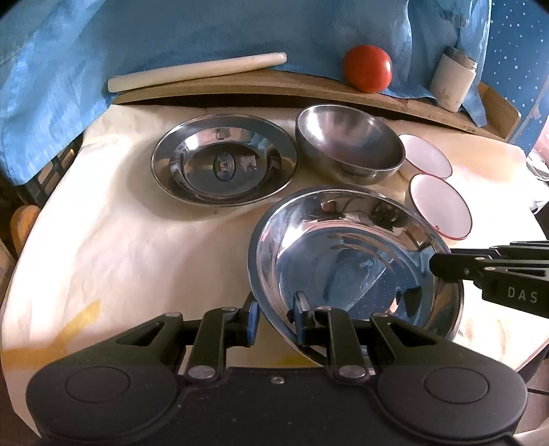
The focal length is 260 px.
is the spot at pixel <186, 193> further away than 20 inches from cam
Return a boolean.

False

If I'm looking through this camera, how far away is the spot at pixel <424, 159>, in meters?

0.316 meters.

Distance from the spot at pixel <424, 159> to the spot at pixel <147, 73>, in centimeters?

39.6 centimeters.

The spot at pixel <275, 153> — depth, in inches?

11.4 inches.

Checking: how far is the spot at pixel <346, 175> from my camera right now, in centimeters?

24.8 centimeters.

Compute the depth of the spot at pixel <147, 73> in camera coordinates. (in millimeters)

245 millimeters.

